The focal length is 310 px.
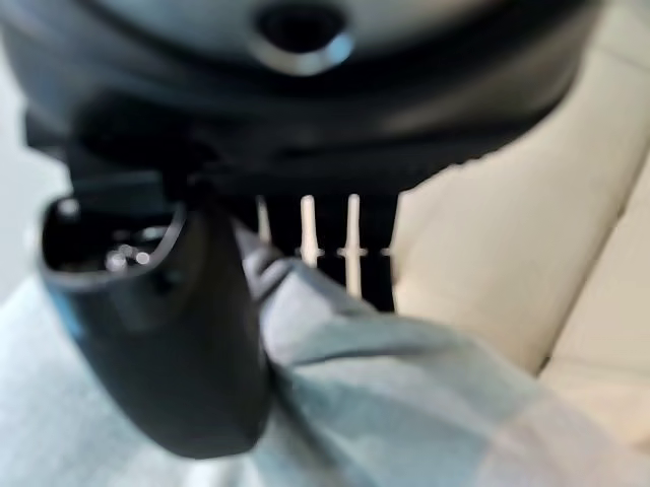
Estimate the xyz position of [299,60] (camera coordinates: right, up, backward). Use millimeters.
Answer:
(-4, 29, -47)

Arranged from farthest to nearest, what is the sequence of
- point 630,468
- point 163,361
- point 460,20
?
point 630,468 > point 163,361 > point 460,20

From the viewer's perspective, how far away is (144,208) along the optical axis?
0.060m

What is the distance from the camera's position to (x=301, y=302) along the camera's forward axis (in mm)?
116

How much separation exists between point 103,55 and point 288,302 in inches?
3.51

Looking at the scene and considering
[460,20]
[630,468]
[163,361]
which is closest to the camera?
[460,20]

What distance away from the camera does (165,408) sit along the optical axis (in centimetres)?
7.9

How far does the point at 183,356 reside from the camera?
7.1 centimetres

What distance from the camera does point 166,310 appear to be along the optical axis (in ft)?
0.204

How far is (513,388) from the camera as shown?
11.1 cm

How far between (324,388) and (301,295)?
0.034 m

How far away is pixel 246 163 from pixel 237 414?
0.232 feet

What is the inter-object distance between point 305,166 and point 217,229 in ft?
0.079

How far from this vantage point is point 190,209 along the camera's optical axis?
0.062 m

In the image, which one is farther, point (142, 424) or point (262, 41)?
point (142, 424)

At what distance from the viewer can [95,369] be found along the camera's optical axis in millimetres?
69

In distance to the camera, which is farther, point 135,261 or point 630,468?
point 630,468

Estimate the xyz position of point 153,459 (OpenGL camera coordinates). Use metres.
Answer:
(-0.067, -0.080, -0.119)

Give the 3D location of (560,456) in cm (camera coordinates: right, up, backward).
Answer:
(8.0, -6.9, -10.3)

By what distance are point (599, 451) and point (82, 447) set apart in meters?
0.194

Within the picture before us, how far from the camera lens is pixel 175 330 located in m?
0.066

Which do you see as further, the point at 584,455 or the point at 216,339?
the point at 584,455

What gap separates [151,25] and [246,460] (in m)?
0.124
